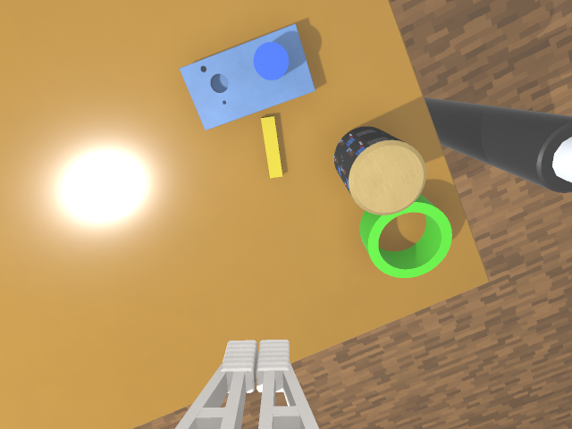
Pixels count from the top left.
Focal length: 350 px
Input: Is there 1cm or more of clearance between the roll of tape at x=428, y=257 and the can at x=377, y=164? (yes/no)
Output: Yes.
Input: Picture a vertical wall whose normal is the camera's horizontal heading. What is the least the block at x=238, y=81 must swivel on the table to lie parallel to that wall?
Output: 19 degrees.
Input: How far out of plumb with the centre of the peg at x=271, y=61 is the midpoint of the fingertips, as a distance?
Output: 10cm.
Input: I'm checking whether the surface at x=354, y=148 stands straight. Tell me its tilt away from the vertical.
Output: 0 degrees.
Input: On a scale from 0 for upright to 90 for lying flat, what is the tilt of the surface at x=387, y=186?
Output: 90 degrees.
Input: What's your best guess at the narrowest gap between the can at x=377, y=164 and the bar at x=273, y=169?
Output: 6cm.
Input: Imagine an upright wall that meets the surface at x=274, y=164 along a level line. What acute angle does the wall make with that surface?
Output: 90 degrees.
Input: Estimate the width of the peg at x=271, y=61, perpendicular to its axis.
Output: 3cm.
